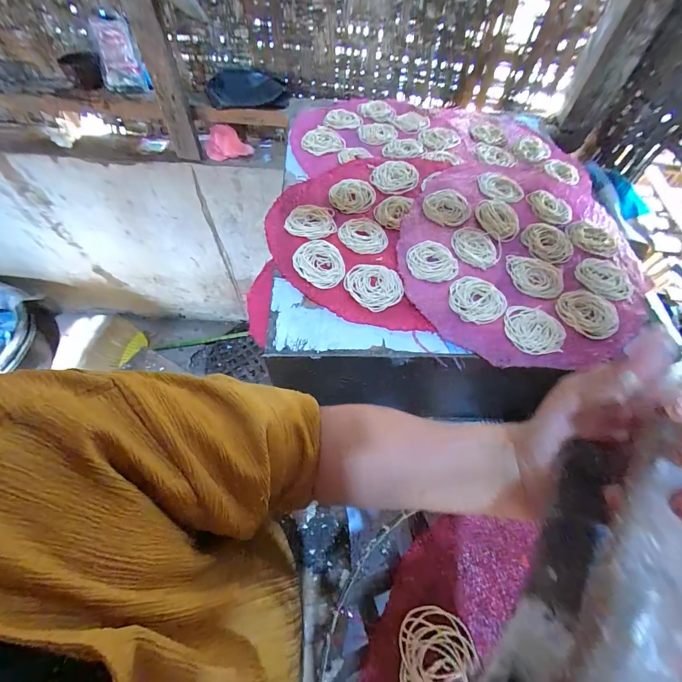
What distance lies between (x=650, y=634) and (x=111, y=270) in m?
1.557

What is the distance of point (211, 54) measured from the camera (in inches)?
31.85

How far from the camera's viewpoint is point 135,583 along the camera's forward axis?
0.544 feet

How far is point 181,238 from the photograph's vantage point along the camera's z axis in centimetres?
113.3

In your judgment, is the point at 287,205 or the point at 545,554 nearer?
the point at 545,554

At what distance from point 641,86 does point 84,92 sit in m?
1.288

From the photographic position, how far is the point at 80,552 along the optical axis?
0.153 metres

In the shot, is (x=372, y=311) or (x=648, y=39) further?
(x=648, y=39)

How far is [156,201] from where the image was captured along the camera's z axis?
1013mm

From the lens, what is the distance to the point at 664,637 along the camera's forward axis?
10.4cm

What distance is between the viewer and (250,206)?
1040 millimetres

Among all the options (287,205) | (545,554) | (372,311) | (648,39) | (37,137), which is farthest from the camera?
(37,137)

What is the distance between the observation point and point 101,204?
3.344 feet

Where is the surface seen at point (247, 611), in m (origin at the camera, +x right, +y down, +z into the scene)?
(-0.061, 0.178, 0.221)

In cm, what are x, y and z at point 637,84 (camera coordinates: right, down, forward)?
(64.8, -56.1, 73.3)

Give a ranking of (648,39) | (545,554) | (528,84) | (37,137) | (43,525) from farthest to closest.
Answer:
1. (37,137)
2. (528,84)
3. (648,39)
4. (545,554)
5. (43,525)

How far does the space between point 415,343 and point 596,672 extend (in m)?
0.323

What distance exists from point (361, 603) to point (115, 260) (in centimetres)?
136.2

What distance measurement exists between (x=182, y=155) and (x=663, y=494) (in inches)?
46.04

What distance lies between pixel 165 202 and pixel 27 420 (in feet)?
3.450

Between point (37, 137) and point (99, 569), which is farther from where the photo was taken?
point (37, 137)

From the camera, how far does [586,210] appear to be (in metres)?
0.544

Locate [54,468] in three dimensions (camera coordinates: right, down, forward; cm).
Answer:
(-13.1, 5.8, 15.3)
